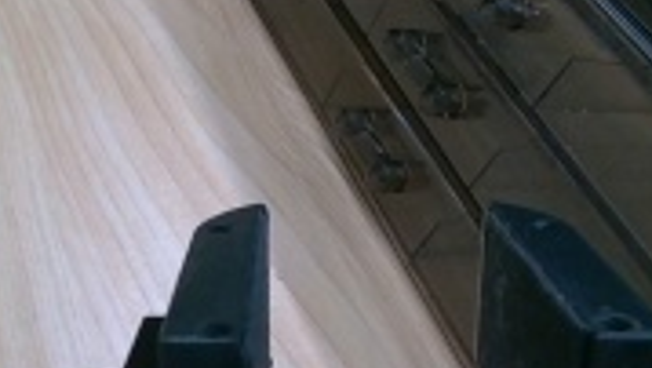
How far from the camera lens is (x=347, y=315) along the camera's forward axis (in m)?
0.237

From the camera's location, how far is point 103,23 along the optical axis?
0.284 meters

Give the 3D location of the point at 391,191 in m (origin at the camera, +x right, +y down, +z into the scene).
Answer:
(0.021, 0.003, 0.261)

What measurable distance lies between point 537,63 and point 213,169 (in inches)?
4.14

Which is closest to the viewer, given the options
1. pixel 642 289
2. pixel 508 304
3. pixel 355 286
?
pixel 508 304

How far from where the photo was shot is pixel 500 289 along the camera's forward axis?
94 millimetres

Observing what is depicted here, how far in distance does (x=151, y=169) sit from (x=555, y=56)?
123mm

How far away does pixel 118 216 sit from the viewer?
0.226 m

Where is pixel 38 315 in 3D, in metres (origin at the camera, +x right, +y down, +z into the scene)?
(-0.072, 0.033, 0.194)

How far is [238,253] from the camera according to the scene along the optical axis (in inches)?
3.46

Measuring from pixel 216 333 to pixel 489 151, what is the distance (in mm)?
173

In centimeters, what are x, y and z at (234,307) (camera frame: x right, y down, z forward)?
(-0.9, 1.2, 7.6)

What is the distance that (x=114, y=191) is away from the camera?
232 mm

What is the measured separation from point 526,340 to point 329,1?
224mm

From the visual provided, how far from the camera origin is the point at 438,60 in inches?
9.77

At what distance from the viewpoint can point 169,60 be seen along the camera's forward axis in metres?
0.285

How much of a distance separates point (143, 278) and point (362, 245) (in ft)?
0.254

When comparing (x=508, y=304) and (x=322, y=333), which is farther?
(x=322, y=333)

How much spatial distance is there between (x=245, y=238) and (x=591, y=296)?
38 mm

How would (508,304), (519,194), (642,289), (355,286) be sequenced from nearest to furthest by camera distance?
(508,304) → (642,289) → (519,194) → (355,286)

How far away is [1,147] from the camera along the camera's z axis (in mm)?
226

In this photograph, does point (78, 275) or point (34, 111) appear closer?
point (78, 275)

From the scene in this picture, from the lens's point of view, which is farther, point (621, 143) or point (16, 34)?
point (16, 34)
